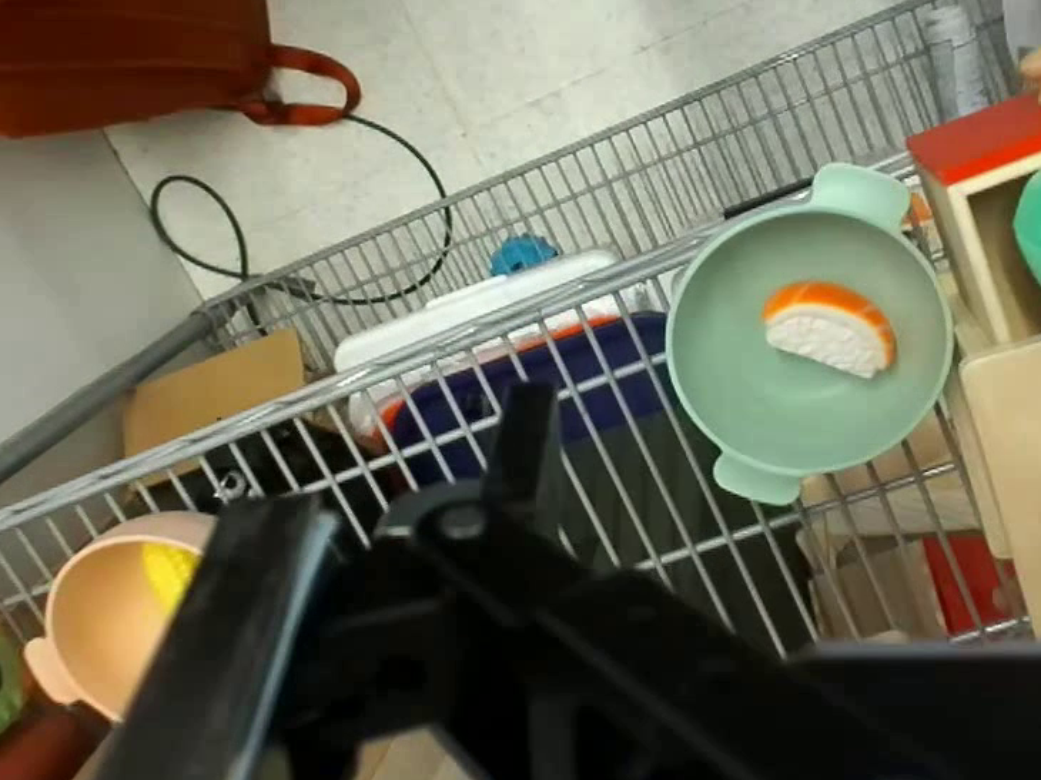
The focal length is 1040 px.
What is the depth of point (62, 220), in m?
1.098
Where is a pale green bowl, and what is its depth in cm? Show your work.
Position in the image: (797, 418)
Edges: (682, 401), (930, 268)
Size in pixels = sqrt((930 - 682)**2 + (401 - 268)**2) = 281 px
True size ~ 12.1 cm
Depth = focal length * true size / size in pixels = 1040 * 12.1 / 281 = 44.8 cm
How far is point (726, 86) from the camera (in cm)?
102.6
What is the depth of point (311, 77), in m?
1.182
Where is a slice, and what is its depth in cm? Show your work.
Position in the image: (823, 322)
Edges: (766, 303), (895, 346)
Size in pixels = sqrt((895 - 766)**2 + (346 - 303)**2) = 136 px
True size ~ 5.8 cm
Depth = focal length * true size / size in pixels = 1040 * 5.8 / 136 = 44.4 cm
